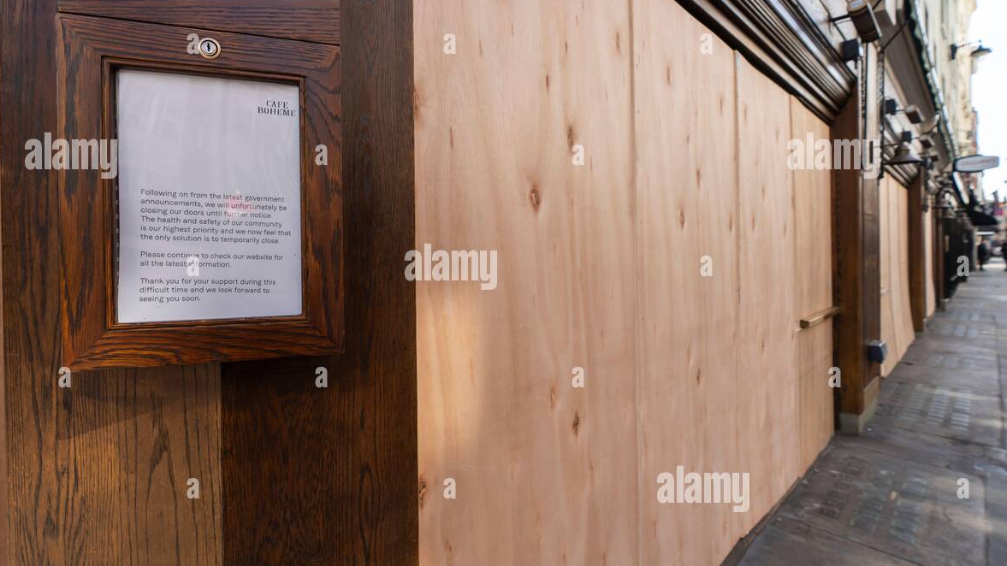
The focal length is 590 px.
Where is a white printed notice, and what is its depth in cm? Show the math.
Pixel: (207, 198)
Edge pixels: (203, 76), (212, 316)
Size in pixels = √((212 − 203)² + (316 − 76)²) = 240 px
True size ≈ 30.9 cm
Distance = focal length × true size ÷ size in pixels = 590 × 30.9 ÷ 240 = 76.0 cm
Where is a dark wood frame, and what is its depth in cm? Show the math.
Pixel: (98, 198)
Edge pixels: (182, 28), (198, 362)
Size in pixels = √((198 − 182)² + (362 − 28)²) = 334 px
True size ≈ 41.7 cm
Distance = focal length × true size ÷ size in pixels = 590 × 41.7 ÷ 334 = 73.7 cm
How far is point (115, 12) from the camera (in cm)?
72.1
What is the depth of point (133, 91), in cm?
72.7
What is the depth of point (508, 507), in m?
1.121
